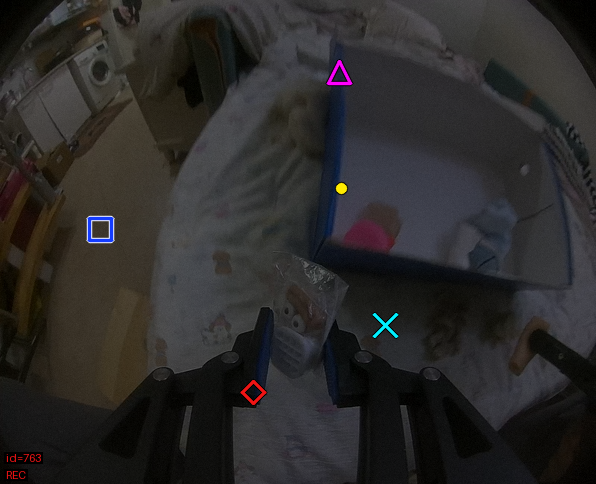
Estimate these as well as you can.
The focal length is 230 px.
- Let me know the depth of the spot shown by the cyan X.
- Its depth is about 20.9 cm.
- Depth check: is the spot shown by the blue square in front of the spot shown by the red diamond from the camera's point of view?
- no
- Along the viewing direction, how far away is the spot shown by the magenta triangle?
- 15.5 cm from the camera.
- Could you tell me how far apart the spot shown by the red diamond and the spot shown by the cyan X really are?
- About 17.8 cm.
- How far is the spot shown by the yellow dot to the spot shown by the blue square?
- It's about 116.1 cm.
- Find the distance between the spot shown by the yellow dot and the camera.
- It's about 25.9 cm away.
